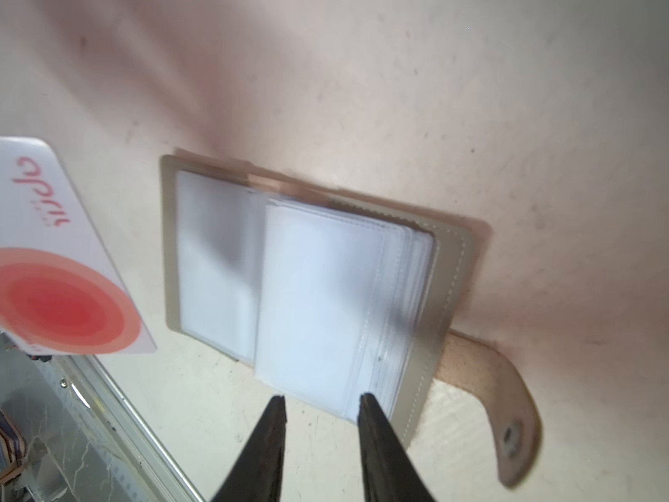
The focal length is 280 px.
distance camera to the point at (529, 304):
4 in.
lens-to-point at (62, 430) distance:
14 in.
the red disc at (46, 269) depth from viewpoint:
4 in.
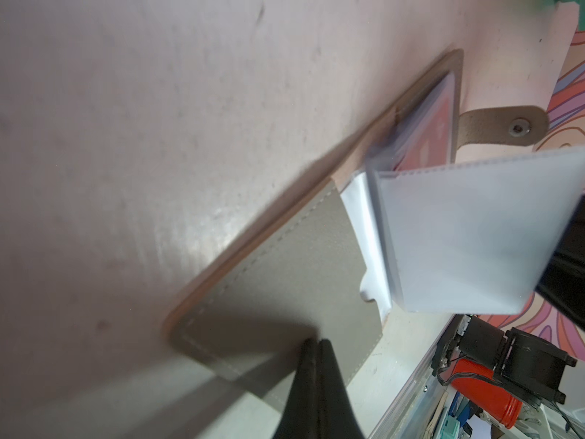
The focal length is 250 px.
distance camera to the point at (513, 37):
7 in.
lens-to-point at (137, 140) distance:
2 in.
the point at (381, 316) depth from viewpoint:
5 in.
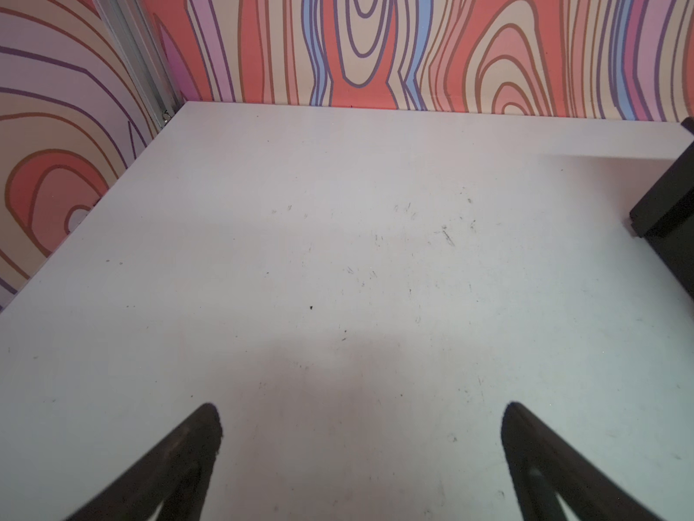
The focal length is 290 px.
distance camera to the point at (454, 399):
6 in.
lens-to-point at (383, 131) distance:
13 in.
the point at (201, 474) depth from viewpoint:
3 in.
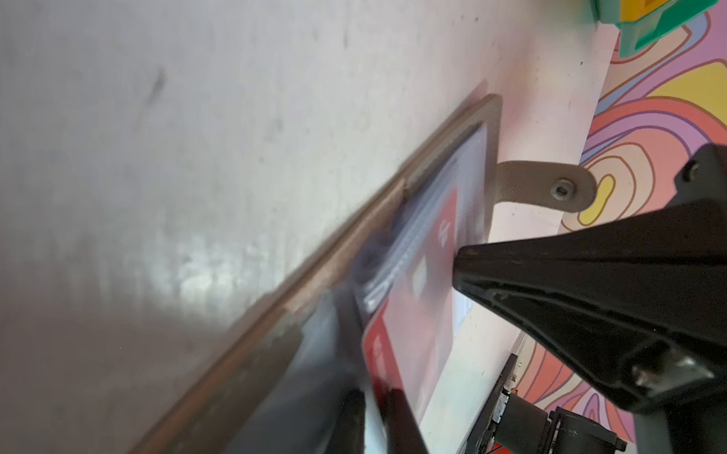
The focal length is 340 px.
distance camera to the point at (493, 307):
5 in.
lens-to-point at (466, 9) distance:
3 in.
the point at (691, 53) depth from viewpoint:
20 in.
